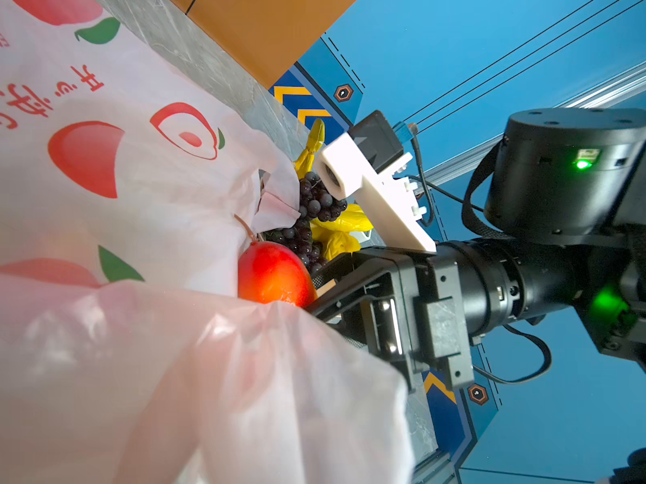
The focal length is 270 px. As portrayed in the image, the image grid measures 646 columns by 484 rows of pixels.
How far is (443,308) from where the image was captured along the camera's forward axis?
142 millimetres

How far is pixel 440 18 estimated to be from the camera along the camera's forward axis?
0.549m

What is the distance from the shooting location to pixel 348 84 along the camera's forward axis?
2.104 ft

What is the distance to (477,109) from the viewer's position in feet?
2.491

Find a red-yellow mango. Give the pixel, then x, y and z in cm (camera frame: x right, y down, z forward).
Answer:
[273,272], at (-2.9, 1.6, 15.4)

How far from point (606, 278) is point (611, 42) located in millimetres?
770

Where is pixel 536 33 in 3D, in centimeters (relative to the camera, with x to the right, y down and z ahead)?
(44.2, -40.8, 60.5)

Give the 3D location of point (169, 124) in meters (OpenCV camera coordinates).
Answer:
(-0.104, -0.074, 0.172)

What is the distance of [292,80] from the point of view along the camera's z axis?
0.611 m

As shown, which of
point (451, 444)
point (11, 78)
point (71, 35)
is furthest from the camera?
point (451, 444)

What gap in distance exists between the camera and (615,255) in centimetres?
17.5

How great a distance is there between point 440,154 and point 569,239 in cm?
81.5

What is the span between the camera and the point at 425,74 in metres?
0.649

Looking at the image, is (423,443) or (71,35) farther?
(423,443)

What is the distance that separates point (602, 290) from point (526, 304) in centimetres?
4.8

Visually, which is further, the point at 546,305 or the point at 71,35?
the point at 546,305

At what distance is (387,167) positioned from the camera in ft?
0.546

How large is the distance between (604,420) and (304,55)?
930 mm
